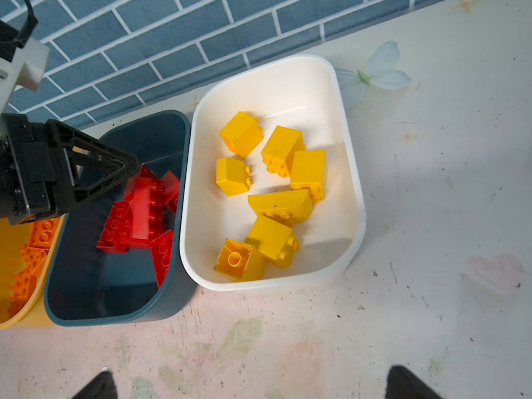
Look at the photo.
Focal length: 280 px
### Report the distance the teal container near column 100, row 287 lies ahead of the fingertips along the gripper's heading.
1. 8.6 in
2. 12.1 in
1.

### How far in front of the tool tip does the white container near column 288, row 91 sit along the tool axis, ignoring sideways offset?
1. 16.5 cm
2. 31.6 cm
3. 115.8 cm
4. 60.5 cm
2.

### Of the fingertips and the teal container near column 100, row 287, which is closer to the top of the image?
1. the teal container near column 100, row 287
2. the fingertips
1.

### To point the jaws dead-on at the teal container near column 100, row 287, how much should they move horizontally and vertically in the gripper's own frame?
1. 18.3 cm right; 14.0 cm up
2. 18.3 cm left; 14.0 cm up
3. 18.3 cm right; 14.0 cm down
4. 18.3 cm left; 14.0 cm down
4.

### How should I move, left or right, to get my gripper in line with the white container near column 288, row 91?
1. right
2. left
1.

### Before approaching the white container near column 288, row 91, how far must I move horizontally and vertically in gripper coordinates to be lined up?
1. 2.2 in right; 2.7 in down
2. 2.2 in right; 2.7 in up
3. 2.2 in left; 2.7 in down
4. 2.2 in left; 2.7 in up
2.

